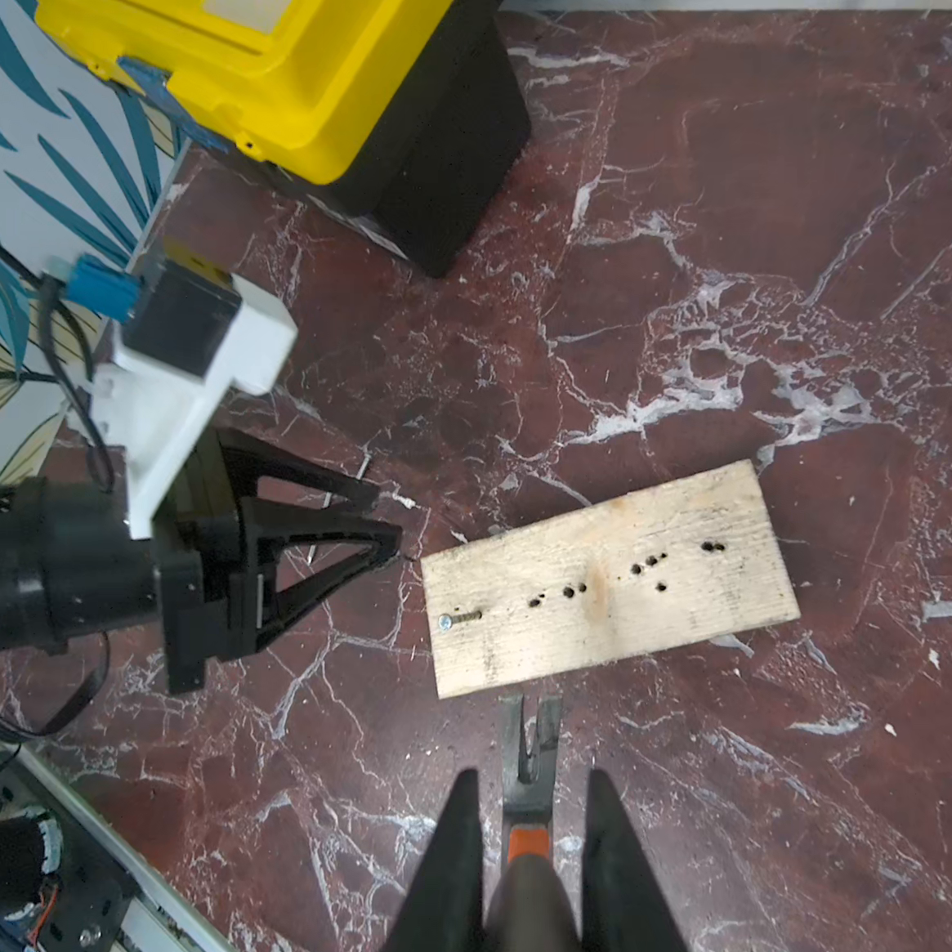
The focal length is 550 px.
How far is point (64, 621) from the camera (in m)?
0.20
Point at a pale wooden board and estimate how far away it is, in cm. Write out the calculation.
Location: (730, 590)
Endpoints: (429, 620), (775, 538)
Size in the image = sqrt((775 - 429)**2 + (620 - 538)**2) = 356 px
Actual size ~ 19.9 cm
Distance = focal length * actual size / size in the image = 550 * 19.9 / 356 = 30.7 cm
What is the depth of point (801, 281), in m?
0.34
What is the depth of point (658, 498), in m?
0.30
